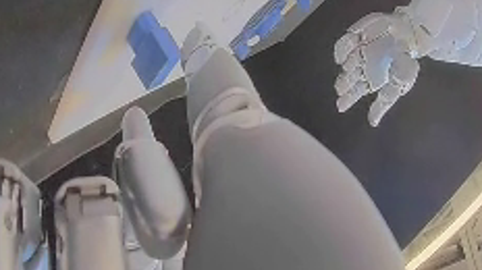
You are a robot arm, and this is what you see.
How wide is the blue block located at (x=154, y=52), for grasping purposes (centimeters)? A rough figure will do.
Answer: 2 cm
